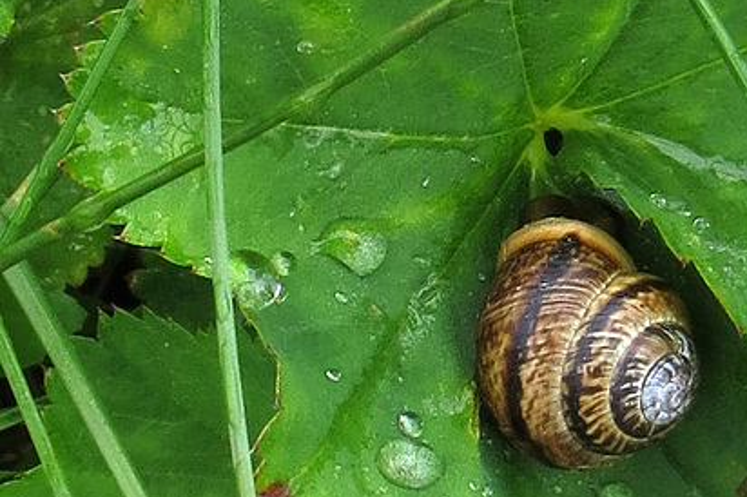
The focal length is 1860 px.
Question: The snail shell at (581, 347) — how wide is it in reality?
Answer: Close to 1.9 cm.

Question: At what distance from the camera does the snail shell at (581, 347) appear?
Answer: Depth: 16.3 cm.

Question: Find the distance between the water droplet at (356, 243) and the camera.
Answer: Approximately 15.1 cm.

